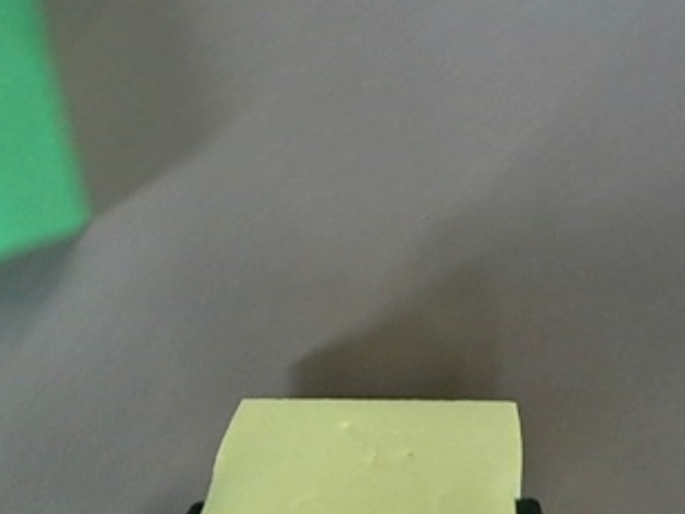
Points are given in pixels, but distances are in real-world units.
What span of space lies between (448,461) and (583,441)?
55 millimetres

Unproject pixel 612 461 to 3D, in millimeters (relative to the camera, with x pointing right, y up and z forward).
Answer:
(63, -48, 197)

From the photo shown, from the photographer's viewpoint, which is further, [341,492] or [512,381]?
[512,381]

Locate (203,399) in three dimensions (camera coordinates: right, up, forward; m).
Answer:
(-0.032, -0.034, 0.209)

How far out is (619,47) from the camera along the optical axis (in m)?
0.179

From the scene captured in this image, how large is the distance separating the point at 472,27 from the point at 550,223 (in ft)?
0.152

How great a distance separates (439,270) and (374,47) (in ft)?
0.169

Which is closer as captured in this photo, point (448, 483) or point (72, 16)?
point (448, 483)

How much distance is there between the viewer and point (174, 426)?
0.211m

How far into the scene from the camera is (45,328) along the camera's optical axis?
211 millimetres

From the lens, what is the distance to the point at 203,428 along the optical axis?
210 mm

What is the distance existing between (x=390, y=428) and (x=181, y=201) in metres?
0.072

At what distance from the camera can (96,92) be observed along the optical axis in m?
0.198

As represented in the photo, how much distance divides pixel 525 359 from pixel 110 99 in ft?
0.365

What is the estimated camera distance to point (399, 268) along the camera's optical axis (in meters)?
0.195

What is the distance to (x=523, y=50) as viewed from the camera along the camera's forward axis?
182mm

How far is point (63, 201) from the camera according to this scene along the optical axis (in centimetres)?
19.8

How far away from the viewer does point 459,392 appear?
0.653 feet

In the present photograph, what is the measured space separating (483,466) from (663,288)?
0.065 meters

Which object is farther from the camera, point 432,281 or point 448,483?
point 432,281

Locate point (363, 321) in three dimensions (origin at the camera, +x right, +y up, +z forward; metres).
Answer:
(0.005, -0.015, 0.199)
